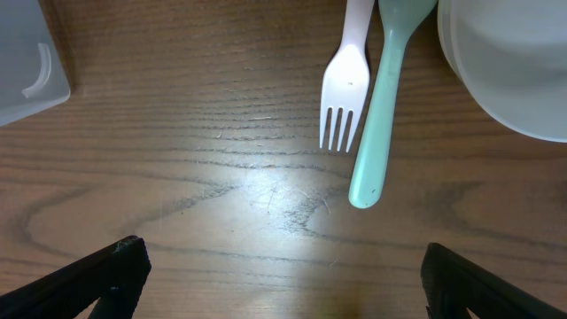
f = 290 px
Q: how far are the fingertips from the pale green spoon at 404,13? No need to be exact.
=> Roughly 0.13m.
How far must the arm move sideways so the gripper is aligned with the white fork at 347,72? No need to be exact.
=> About 0.04m to the right.
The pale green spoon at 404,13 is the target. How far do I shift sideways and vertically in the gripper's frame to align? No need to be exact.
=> Shift 0.06m to the right and 0.08m up.
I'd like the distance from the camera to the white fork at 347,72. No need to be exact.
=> It's about 0.16m away.
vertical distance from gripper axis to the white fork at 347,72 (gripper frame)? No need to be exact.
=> It's 0.05m up.
